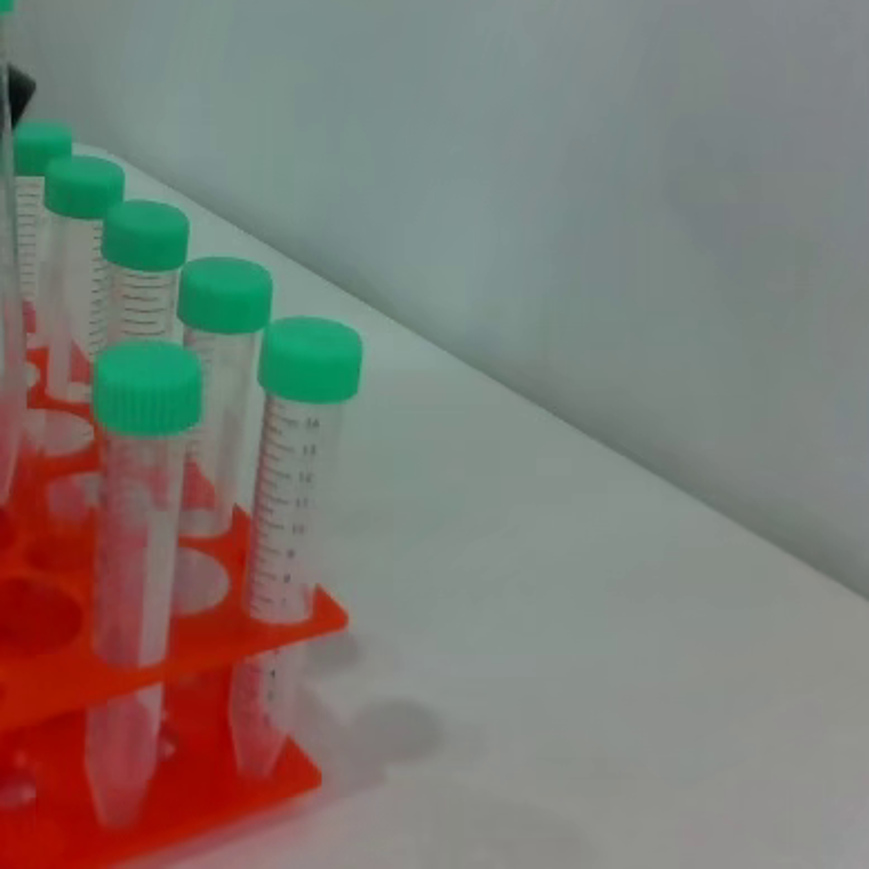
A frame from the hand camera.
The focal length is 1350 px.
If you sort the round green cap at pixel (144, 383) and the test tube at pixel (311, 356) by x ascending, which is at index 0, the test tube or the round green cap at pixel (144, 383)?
the round green cap
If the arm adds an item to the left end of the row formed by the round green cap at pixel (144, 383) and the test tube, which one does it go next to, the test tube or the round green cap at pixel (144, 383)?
the round green cap
